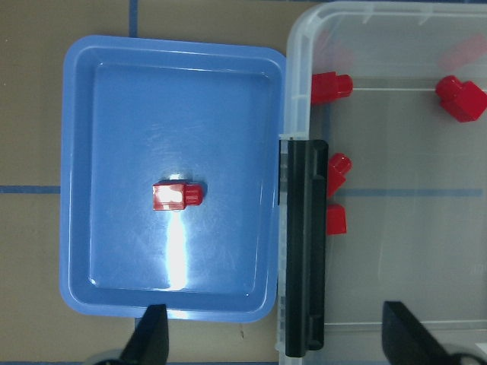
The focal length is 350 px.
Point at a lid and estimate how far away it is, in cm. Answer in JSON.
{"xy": [157, 110], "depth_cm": 43.5}
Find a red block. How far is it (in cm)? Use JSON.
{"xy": [464, 100], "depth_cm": 40.5}
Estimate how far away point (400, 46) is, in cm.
32.9
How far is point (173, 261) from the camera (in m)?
0.456
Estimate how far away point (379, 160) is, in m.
0.448
